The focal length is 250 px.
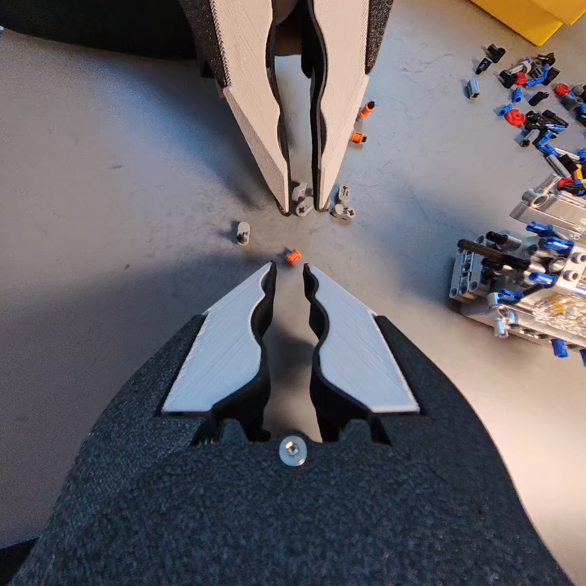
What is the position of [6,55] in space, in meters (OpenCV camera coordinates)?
(-0.204, -0.170, 0.176)

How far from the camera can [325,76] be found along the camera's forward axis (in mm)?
112

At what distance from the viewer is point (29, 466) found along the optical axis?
4.80 inches

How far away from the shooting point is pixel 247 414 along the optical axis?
71 mm

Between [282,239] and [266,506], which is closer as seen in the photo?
[266,506]

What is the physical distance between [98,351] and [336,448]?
0.146 metres

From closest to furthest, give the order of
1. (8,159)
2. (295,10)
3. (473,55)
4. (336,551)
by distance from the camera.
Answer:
(336,551) → (295,10) → (8,159) → (473,55)

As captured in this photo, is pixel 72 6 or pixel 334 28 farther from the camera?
pixel 72 6

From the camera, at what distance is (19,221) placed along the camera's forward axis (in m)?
0.150

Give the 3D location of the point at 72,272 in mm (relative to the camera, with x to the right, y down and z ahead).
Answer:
(-131, -12, 146)

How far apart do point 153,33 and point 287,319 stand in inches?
9.09

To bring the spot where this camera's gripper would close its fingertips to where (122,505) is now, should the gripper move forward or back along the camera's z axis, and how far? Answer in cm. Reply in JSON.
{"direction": "back", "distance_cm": 10.9}

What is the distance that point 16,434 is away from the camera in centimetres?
12.4

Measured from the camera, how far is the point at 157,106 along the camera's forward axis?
18.0 cm

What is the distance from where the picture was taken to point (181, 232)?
16.0cm

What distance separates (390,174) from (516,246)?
9.7cm

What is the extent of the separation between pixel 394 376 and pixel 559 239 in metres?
0.106

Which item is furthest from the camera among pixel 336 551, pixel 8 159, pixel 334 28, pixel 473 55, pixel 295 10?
pixel 473 55

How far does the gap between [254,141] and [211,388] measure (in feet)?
0.385

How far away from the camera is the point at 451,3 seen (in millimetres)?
245

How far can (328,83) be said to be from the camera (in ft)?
0.373

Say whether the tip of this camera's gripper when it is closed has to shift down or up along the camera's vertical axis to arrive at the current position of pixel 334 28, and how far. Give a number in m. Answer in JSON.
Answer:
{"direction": "up", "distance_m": 0.099}

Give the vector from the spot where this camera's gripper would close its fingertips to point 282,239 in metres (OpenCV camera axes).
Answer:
(-0.007, -0.022, 0.014)

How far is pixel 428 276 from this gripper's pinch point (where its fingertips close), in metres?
0.097

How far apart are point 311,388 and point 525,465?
164 mm

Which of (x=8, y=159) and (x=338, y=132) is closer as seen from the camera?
(x=338, y=132)

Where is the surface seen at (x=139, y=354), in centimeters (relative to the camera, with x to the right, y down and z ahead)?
(-8.7, 3.5, 14.0)
